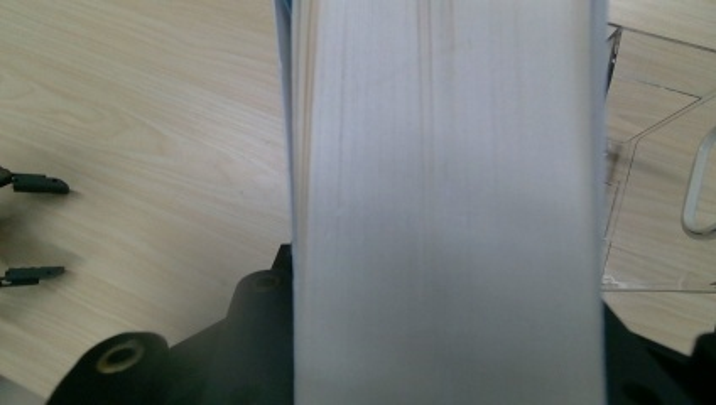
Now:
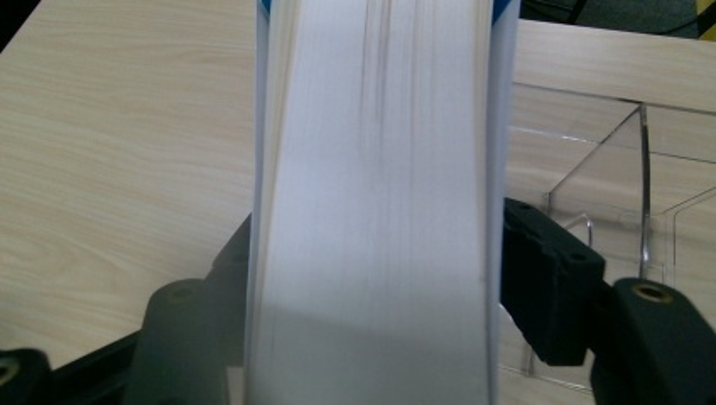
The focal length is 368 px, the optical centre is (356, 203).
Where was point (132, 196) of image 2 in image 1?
[177, 77]
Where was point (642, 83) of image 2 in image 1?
[641, 28]
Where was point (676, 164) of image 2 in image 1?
[650, 102]
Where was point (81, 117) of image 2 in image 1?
[130, 0]
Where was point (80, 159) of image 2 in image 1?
[129, 39]
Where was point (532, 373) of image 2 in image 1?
hidden
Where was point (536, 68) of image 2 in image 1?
out of view
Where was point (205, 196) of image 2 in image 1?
[242, 84]
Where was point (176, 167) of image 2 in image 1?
[217, 56]
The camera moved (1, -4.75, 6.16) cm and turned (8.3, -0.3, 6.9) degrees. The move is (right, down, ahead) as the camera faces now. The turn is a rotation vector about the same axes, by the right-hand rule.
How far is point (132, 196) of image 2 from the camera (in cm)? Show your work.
Match in image 1: (177, 77)
Lens distortion: small
Without the rotation = (177, 77) rotated by (-8.3, 0.3, -6.9) degrees = (175, 155)
Parallax in x = 175 - 132 = 43 px
Pixels from centre = 175 - 356 = -181 px
Depth = (focal length · move right - pixels from centre · move ahead) / parallax = (368 · 1 - (-181) · 6.16) / 43 = (368 - (-1114.96)) / 43 = 1482.96 / 43 = 34.5 cm
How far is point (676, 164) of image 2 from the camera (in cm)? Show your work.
Match in image 1: (650, 102)
Lens distortion: small
Without the rotation = (650, 102) rotated by (-8.3, 0.3, -6.9) degrees = (632, 124)
Parallax in x = 632 - 676 = -44 px
Pixels from centre = 632 - 356 = 276 px
Depth = (focal length · move right - pixels from centre · move ahead) / parallax = (368 · 1 - 276 · 6.16) / (-44) = (368 - 1700.16) / (-44) = -1332.16 / (-44) = 30.3 cm
